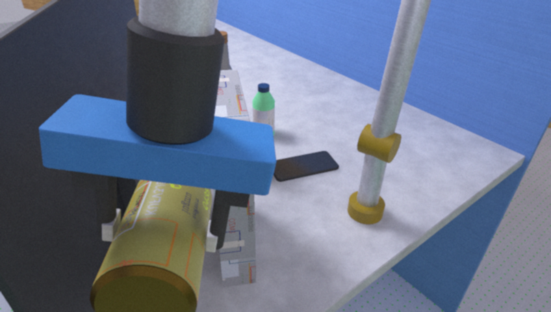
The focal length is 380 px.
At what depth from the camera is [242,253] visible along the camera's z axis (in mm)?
579

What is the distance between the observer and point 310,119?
107.7 cm

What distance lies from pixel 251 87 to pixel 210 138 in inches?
40.43

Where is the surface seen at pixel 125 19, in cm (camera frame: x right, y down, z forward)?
(-25.2, -22.9, 64.0)

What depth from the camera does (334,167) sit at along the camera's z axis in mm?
877

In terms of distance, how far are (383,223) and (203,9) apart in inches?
25.06

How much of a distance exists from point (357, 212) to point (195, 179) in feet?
1.791

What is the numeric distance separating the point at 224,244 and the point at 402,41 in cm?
40.1

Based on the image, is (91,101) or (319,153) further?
(319,153)

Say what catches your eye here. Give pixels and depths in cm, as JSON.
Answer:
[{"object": "can", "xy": [156, 251], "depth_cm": 23.7}, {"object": "phone", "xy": [304, 166], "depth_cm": 88.0}, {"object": "bottle", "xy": [264, 106], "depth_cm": 93.2}]

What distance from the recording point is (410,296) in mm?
1394

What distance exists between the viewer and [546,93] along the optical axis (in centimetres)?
85.8

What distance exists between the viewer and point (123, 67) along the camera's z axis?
0.612 m

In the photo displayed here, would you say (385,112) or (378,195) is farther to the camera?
(378,195)

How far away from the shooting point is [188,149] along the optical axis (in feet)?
0.734

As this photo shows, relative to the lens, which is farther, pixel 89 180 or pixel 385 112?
pixel 385 112

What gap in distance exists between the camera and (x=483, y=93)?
970 millimetres

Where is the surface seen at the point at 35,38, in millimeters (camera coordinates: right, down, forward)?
(-219, -107, 346)
